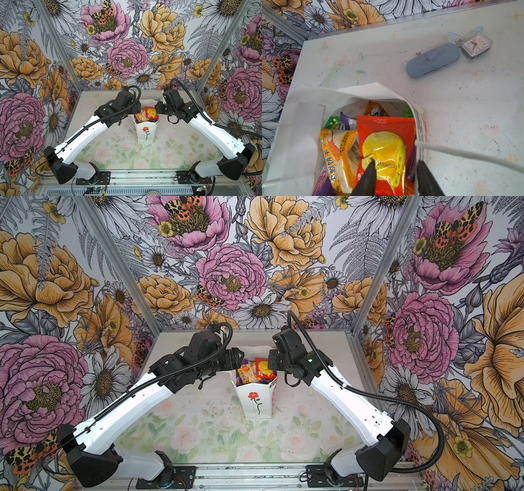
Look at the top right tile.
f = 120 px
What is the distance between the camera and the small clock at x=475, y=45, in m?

0.343 m

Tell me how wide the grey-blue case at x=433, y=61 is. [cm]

6.0 cm

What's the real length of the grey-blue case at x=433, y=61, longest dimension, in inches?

6.3 in

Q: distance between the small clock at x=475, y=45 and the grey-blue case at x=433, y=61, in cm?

12.2 cm

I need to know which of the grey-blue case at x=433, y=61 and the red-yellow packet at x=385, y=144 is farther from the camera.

the grey-blue case

